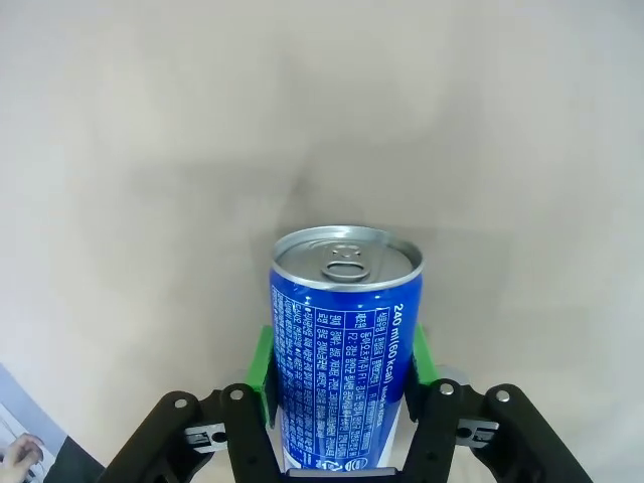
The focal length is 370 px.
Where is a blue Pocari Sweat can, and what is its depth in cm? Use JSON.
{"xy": [345, 282], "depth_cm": 10.6}
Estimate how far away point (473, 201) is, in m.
0.134
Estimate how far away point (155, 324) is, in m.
0.178
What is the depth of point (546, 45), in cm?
10.8
